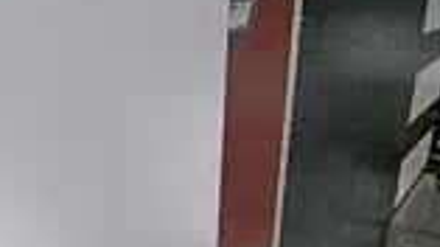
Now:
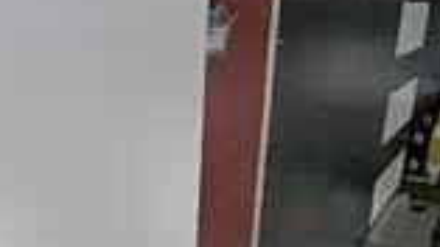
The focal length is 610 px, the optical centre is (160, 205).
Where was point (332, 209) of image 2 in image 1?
[355, 189]
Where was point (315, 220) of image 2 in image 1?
[339, 200]
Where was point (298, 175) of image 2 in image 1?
[322, 154]
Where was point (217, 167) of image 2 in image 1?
[240, 145]
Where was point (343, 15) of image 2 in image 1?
out of view
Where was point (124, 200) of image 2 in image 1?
[145, 166]
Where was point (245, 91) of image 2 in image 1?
[268, 68]
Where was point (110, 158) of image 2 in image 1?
[131, 123]
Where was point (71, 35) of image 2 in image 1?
out of view
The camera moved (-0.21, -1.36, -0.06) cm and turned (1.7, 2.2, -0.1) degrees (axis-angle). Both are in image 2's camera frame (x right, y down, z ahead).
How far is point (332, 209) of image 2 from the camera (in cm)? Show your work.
In image 1: (355, 189)
Lens distortion: small
With the camera's turn undone = (355, 189) rotated by (-1.7, -2.2, 0.1) degrees = (329, 208)
Shift in x = 329 - 332 = -3 px, too small to triangulate
Depth: about 477.0 cm
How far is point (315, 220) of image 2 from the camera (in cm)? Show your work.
In image 1: (339, 200)
Lens distortion: small
With the camera's turn undone = (339, 200) rotated by (-1.7, -2.2, 0.1) degrees = (314, 218)
Shift in y = 218 - 220 = -2 px, too small to triangulate
Depth: about 443.0 cm
